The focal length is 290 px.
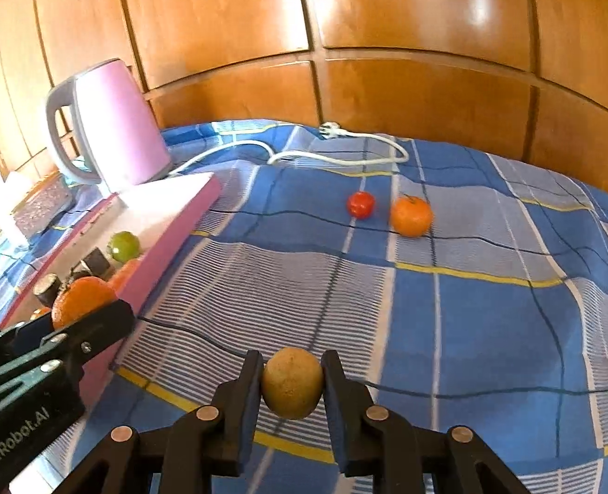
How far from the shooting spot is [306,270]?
22.7 cm

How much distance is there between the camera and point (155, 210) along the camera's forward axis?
337mm

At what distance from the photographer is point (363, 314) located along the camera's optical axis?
7.33 inches

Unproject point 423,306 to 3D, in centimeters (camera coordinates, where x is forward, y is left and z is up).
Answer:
(18.7, -8.5, -4.0)

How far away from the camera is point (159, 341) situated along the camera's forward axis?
179mm

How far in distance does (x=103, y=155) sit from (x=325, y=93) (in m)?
0.380

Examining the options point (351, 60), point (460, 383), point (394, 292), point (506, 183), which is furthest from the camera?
point (351, 60)

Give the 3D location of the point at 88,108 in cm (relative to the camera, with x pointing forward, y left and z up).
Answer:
(30.5, 31.7, 22.4)

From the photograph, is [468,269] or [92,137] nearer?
[468,269]

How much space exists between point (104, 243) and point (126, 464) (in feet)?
1.120

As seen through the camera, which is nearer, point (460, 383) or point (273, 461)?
point (273, 461)

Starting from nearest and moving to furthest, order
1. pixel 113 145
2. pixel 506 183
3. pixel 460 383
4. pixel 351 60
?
pixel 460 383 → pixel 506 183 → pixel 113 145 → pixel 351 60

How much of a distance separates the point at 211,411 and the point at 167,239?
203 mm

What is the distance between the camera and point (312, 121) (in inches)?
19.34

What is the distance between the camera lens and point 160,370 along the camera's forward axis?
6.29 inches

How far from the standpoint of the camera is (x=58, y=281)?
0.225m

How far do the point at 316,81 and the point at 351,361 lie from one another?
0.461 metres

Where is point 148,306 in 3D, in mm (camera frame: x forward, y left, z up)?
(207, 128, -46)

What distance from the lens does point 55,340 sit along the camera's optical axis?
0.074 m

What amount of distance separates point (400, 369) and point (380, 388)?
0.70 inches

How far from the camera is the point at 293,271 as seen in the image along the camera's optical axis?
0.745ft

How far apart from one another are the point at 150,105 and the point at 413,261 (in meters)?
0.632
